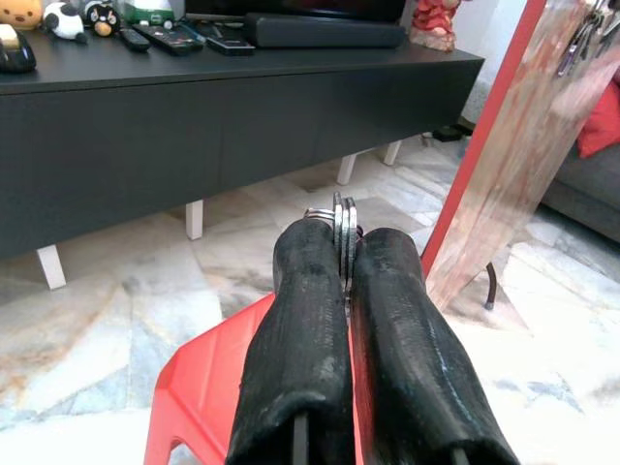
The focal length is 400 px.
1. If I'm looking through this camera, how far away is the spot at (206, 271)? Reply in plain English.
Looks like 45.3 inches.
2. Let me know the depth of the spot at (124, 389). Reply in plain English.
Its depth is about 33.2 inches.
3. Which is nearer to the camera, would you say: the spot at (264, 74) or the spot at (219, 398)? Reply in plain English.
That's the spot at (219, 398).
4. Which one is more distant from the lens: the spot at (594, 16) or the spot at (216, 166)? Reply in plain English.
The spot at (216, 166), by depth.
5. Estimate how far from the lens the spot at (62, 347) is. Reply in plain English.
Looks like 34.9 inches.
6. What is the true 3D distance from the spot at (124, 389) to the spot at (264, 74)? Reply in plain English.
Around 31.6 inches.
